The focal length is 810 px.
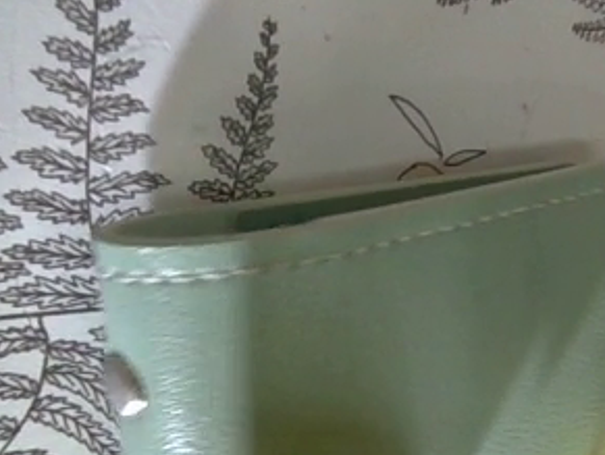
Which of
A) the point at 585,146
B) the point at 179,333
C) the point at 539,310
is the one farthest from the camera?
the point at 585,146

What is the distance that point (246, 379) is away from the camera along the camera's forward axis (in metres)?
0.084

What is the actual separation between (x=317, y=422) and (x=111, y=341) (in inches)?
0.92

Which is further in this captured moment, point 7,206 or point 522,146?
point 522,146

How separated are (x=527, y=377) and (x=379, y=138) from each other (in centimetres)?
3.7

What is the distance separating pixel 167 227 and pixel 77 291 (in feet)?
0.039

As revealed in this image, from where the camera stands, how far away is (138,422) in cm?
8.6

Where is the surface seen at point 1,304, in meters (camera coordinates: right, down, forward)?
(-0.031, 0.008, 0.089)

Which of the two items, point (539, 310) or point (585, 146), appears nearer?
point (539, 310)

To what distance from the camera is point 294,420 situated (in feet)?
0.286

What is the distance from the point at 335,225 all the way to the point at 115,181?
2.4cm

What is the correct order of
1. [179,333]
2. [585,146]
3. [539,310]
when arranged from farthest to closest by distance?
[585,146] > [539,310] > [179,333]

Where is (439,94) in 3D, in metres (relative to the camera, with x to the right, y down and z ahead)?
(0.019, -0.018, 0.109)

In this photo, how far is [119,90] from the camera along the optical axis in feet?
0.295

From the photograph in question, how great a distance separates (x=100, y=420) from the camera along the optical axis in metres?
0.096

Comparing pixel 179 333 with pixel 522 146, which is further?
pixel 522 146

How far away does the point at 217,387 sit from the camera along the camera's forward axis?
83 mm

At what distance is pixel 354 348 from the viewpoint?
9.0 cm

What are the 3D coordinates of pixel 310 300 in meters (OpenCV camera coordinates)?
(0.001, 0.008, 0.086)

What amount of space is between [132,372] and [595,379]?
0.065m

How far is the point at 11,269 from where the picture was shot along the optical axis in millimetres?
88

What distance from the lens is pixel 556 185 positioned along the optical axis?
10.3 cm
